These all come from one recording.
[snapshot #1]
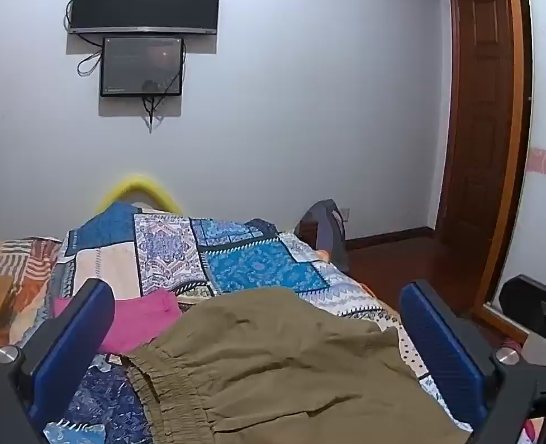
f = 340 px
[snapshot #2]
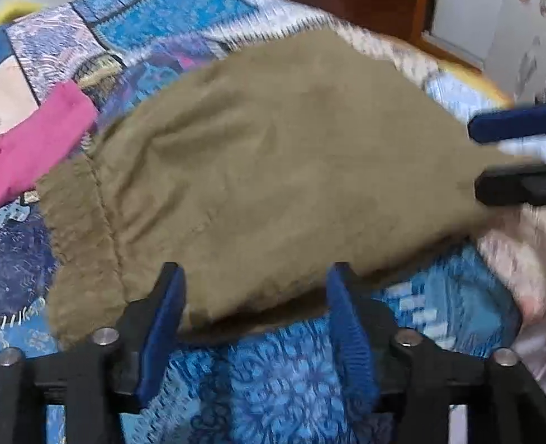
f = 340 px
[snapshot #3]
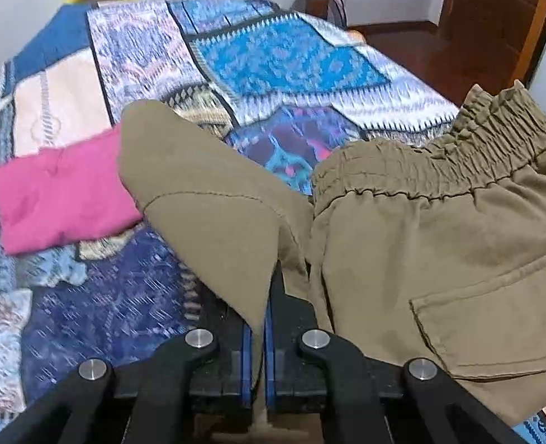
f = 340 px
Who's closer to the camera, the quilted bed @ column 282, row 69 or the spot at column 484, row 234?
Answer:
The spot at column 484, row 234.
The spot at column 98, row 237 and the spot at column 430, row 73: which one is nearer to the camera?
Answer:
The spot at column 98, row 237.
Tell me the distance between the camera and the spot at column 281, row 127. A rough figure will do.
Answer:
0.3 m.
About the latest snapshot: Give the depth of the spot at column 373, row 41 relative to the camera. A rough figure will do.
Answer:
1.8 m.
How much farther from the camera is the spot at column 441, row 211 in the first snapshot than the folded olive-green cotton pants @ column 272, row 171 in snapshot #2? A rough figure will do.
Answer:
2.2 m.
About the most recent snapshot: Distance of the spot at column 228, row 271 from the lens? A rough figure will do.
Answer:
0.1 m.
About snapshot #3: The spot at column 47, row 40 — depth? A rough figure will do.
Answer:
0.5 m.
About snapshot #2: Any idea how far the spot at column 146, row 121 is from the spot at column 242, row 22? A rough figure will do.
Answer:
0.3 m.
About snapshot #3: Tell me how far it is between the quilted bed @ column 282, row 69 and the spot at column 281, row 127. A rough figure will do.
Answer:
0.2 m.
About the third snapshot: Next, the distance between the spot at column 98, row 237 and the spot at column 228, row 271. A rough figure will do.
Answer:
0.3 m.
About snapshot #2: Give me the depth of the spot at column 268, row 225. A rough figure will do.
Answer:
0.2 m.
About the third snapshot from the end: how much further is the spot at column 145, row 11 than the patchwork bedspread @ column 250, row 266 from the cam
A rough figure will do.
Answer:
0.5 m.
